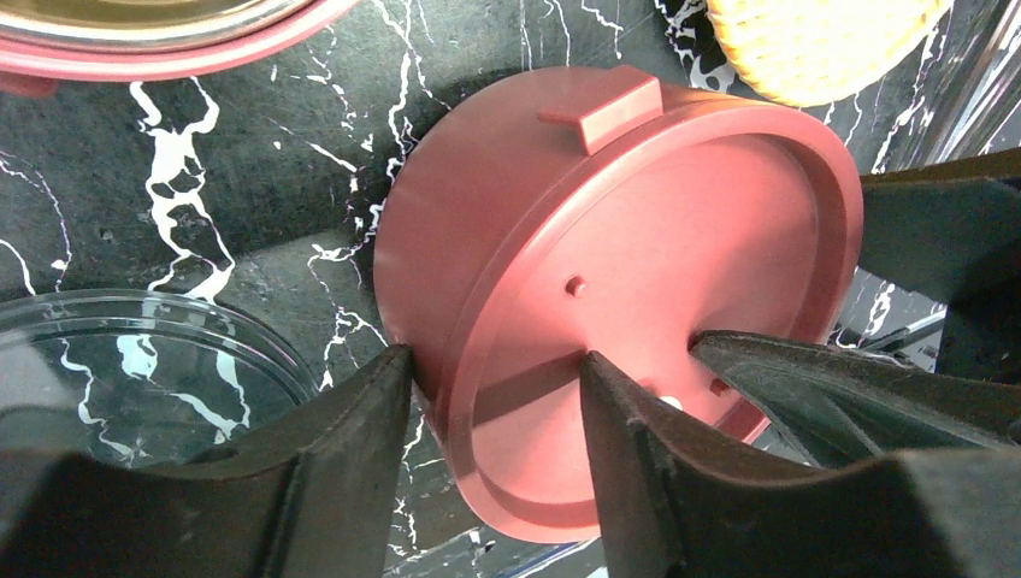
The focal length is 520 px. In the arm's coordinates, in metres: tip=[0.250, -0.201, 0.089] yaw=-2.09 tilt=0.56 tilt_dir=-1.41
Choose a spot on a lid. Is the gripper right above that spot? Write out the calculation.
Lid: at (147, 373)
Spot straight below the gripper: (492, 355)
Error right in the image ≈ -0.101 m
Error up in the image ≈ -0.027 m
Image right, in the arm's axes = (cos(yaw), sin(yaw)) = (cos(-2.09), sin(-2.09)) = (-0.496, -0.868)
Image up, in the arm's axes = (-sin(yaw), cos(yaw)) = (0.868, -0.496)
Move = error right × image right + error up × image up = -0.101 × (-0.496, -0.868) + (-0.027) × (0.868, -0.496) = (0.027, 0.101) m
Target = tip + move = (0.250, -0.201) + (0.027, 0.101) = (0.277, -0.100) m
Length of the move = √(0.027² + 0.101²) = 0.105 m
Lined up (within 0.02 m)? 0.105 ≥ 0.02, so no
